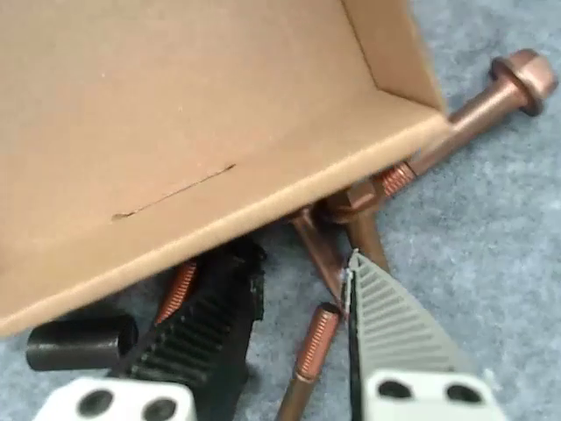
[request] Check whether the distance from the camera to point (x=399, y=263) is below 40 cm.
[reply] yes
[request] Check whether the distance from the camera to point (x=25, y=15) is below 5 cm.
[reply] no
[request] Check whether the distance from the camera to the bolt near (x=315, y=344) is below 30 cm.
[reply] yes
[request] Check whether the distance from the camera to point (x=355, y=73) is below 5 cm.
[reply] no
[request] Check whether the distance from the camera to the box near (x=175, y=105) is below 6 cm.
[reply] no
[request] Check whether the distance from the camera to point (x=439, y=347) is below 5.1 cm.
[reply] no
